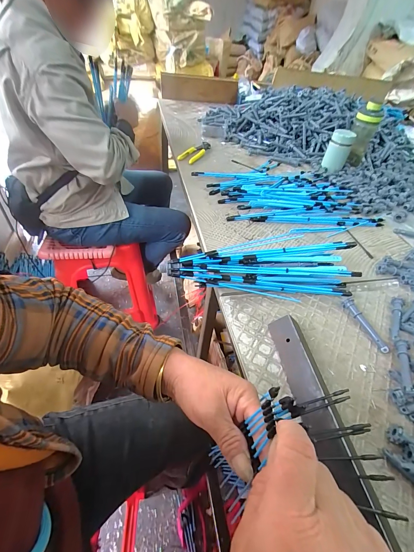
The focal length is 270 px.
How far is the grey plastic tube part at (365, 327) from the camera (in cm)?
42.0
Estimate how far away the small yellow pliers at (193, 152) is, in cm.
83.0
